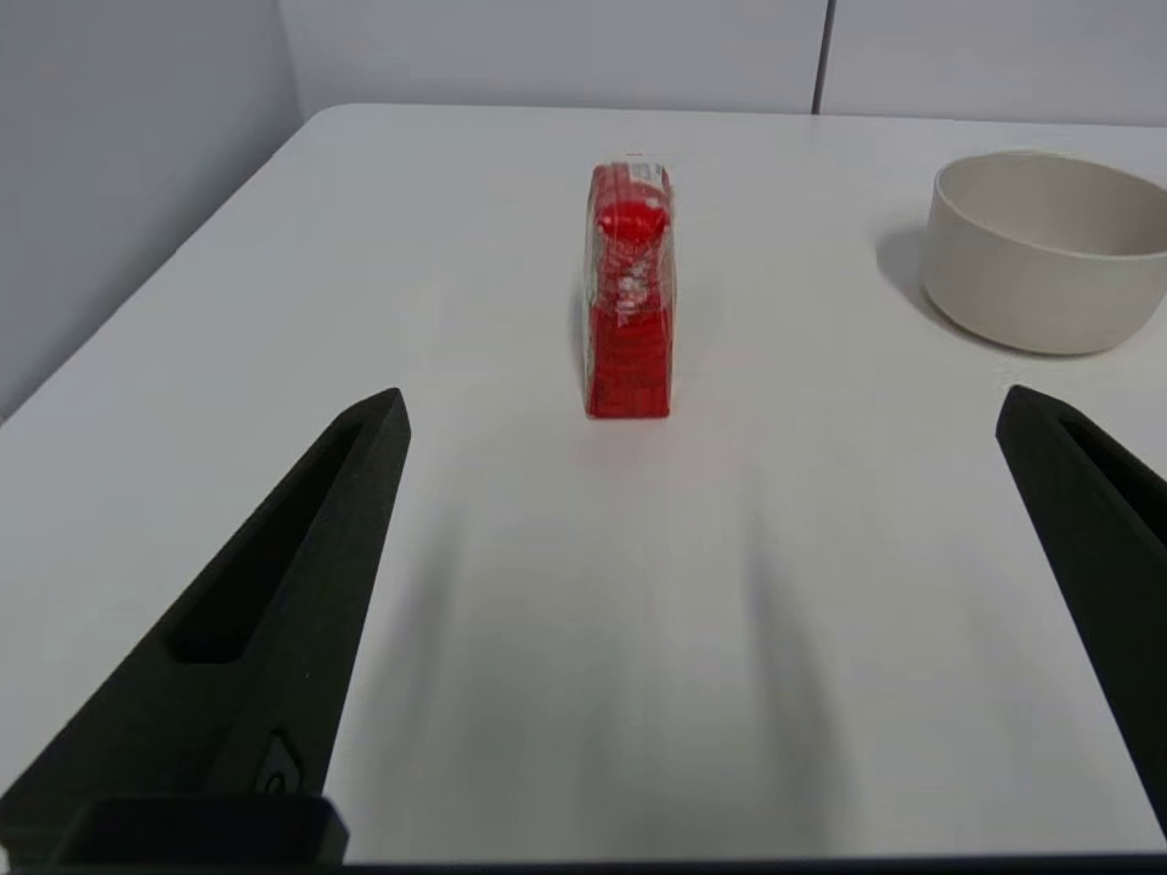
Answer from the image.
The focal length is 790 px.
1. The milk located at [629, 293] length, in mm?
about 97 mm
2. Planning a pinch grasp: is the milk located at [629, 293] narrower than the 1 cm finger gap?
no
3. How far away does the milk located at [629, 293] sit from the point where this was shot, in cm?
about 27.7 cm
